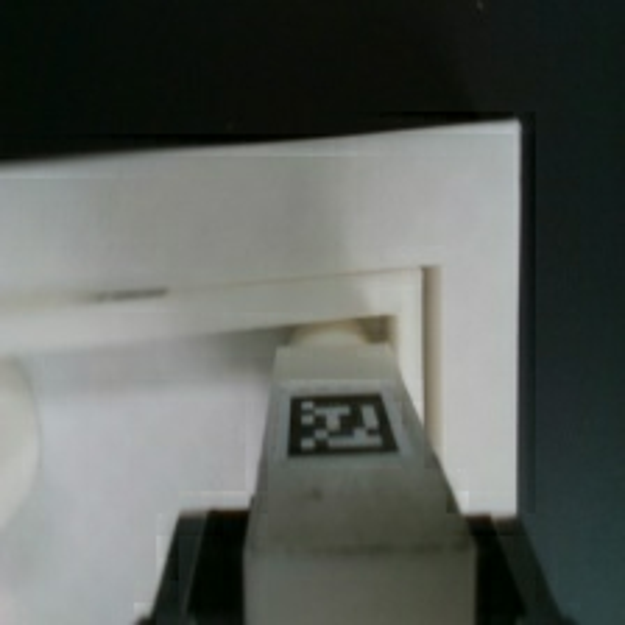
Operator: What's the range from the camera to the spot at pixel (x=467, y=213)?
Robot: 11.3 cm.
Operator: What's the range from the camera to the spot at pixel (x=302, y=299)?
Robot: 11.7 cm.
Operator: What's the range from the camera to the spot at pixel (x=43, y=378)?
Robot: 14.8 cm.
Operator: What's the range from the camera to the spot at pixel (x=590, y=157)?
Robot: 13.8 cm.
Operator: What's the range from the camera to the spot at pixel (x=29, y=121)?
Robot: 14.1 cm.
